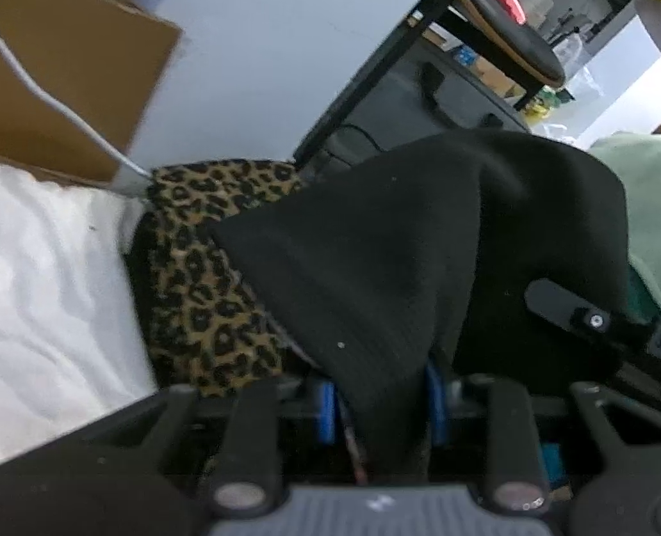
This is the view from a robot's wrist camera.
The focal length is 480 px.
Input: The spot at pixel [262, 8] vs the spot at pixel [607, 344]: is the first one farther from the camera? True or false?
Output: true
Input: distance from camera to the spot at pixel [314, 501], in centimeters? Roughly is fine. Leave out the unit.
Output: 6
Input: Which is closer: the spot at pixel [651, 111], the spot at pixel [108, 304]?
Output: spot at pixel [108, 304]
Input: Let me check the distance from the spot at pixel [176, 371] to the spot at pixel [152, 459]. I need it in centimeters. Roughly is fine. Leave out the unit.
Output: 30
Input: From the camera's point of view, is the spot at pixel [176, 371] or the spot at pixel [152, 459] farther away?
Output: spot at pixel [176, 371]
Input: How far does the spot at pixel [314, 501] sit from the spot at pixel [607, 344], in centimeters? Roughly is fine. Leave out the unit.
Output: 16
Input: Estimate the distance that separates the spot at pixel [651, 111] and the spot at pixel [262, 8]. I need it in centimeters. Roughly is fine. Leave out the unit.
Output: 207
